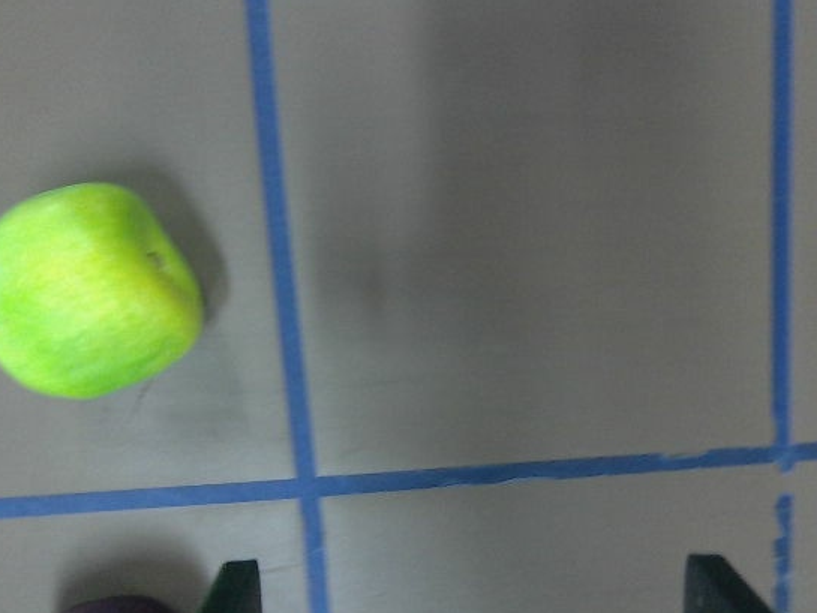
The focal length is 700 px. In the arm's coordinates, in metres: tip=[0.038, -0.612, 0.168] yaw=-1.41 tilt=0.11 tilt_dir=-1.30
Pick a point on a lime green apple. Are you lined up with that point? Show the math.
Lime green apple: at (83, 297)
Spot straight below the gripper: (405, 408)
Gap right in the image: about -0.116 m
Gap up in the image: about 0.061 m
Image right, in the arm's axes = (cos(yaw), sin(yaw)) = (cos(-1.41), sin(-1.41)) = (0.160, -0.987)
Image up, in the arm's axes = (-sin(yaw), cos(yaw)) = (0.987, 0.160)
Move = gap right * image right + gap up * image up = -0.116 * (0.160, -0.987) + 0.061 * (0.987, 0.160) = (0.042, 0.124) m
Goal = tip + move = (0.038, -0.612) + (0.042, 0.124) = (0.080, -0.488) m
Length of the move = sqrt(0.042^2 + 0.124^2) = 0.131 m
Lined up (within 0.02 m)? 0.131 >= 0.02, so no
